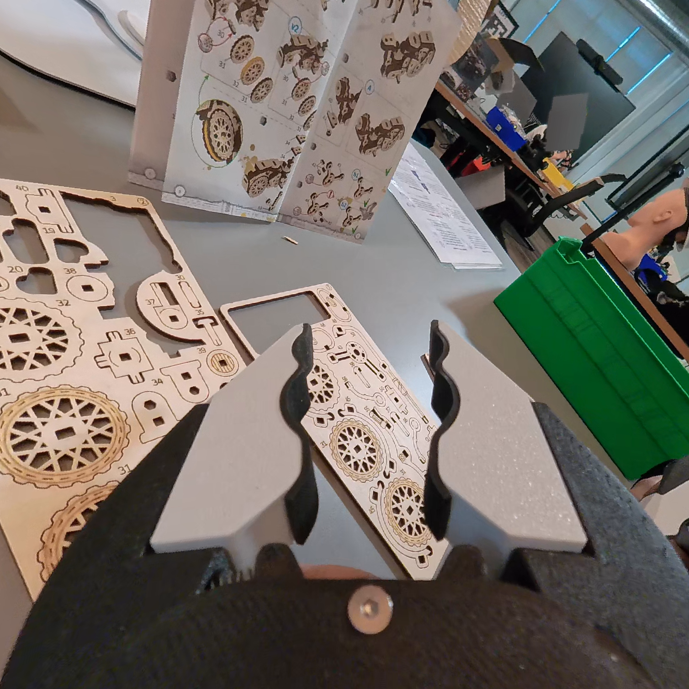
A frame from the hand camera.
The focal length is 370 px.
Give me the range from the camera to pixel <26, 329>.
The depth is 13.4 cm.
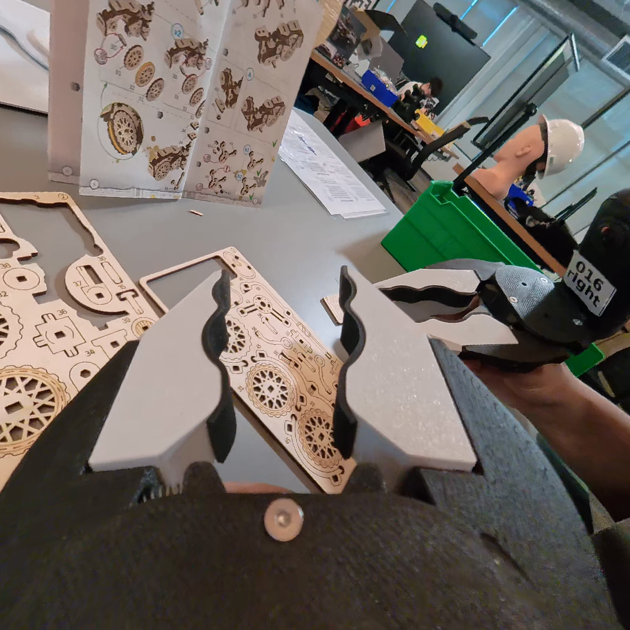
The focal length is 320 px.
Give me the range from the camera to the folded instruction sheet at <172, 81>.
The depth is 18.2 cm.
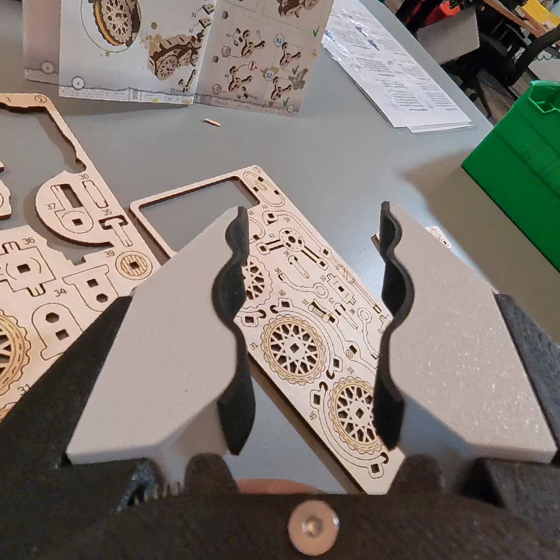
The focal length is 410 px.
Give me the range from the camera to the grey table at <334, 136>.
The depth is 32.2 cm.
